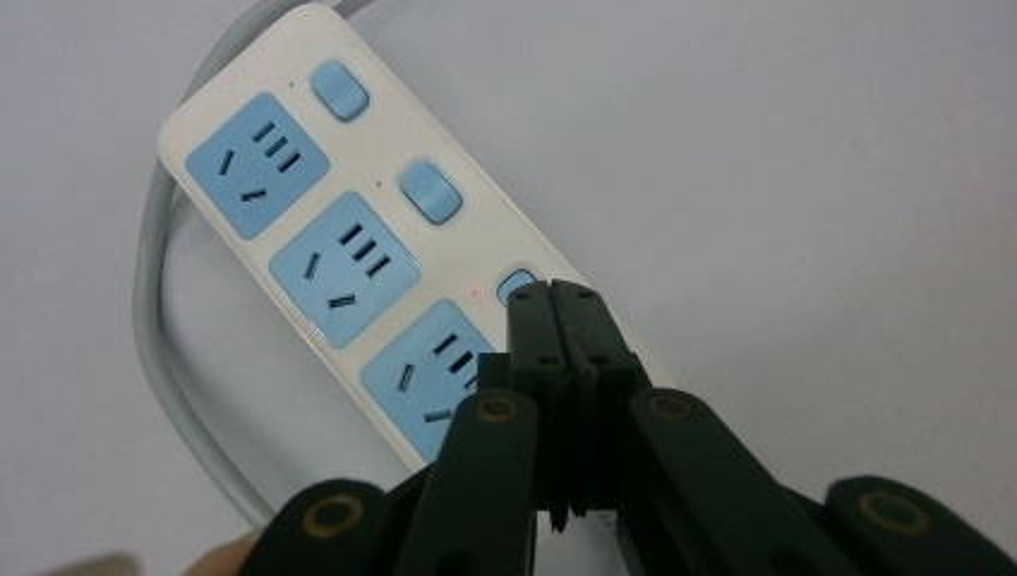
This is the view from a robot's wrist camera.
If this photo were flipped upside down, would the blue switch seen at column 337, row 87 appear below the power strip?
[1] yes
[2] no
[1]
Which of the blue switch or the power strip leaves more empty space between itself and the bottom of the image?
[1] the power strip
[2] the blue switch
[2]
